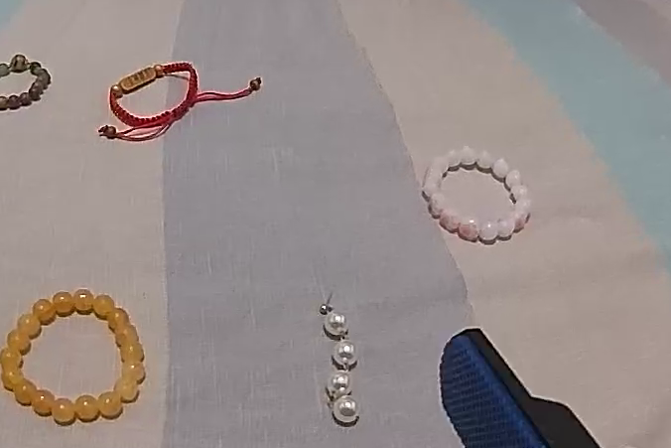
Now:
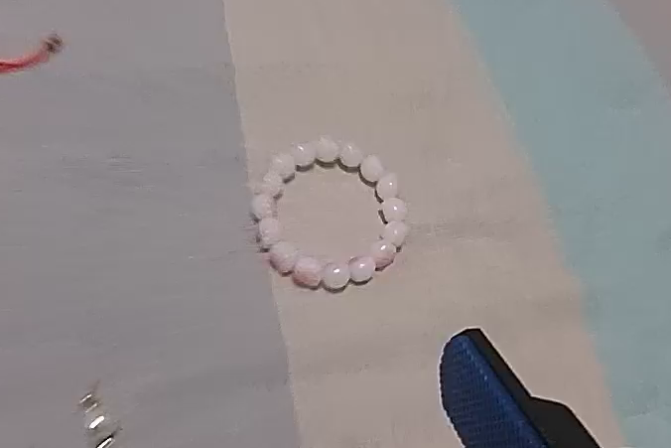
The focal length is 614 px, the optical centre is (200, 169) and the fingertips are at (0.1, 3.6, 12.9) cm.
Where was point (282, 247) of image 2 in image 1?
[449, 213]
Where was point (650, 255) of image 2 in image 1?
out of view
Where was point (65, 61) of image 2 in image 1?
[264, 96]
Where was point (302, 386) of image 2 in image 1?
[476, 303]
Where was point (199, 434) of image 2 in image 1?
[409, 333]
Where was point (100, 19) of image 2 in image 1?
[282, 74]
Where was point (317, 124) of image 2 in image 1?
[457, 141]
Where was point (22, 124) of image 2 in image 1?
[242, 134]
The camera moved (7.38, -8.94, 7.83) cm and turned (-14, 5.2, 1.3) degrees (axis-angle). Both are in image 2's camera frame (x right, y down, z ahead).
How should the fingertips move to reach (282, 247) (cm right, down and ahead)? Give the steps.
In image 1: (449, 213)
Lens distortion: large, but it has little effect on this depth
Without the rotation = (449, 213) rotated by (14, -5.2, -1.3) degrees = (388, 58)
Parallax in y = 58 - 247 = -189 px
Pixels from centre = 58 - 169 = -111 px
Depth = (focal length · move down - pixels from centre · move ahead) / parallax = (614 · (-8.94) - (-111) · 7.83) / (-189) = (-5489.16 - (-869.13)) / (-189) = -4620.03 / (-189) = 24.4 cm
Right of the camera = (x - centre x) · depth / focal length = (282 - 200) · 24.4 / 614 = 3.3 cm
Down from the camera = (y - centre y) · depth / focal length = (247 - 169) · 24.4 / 614 = 3.1 cm
Offset = (right, down, depth) - fingertips = (3.3, 3.1, 24.4) - (0.1, 3.6, 12.9) = (3.2, -0.5, 11.5) cm
Between the fingers? no
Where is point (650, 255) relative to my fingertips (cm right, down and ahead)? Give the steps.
In image 1: out of view, so can't triangulate
Depth ≈ 25.6 cm
Right of the camera ≈ 23.7 cm
Down from the camera ≈ 4.5 cm
Offset = (right, down, depth) - fingertips = (23.7, 4.5, 25.6) - (0.1, 3.6, 12.9) = (23.6, 0.9, 12.7) cm
Between the fingers? no
